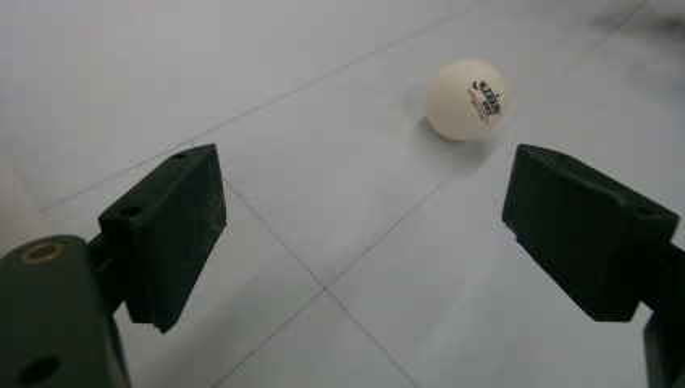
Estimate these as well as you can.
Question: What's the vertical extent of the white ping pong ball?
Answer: 0.038m

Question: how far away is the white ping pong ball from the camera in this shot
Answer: 0.158m

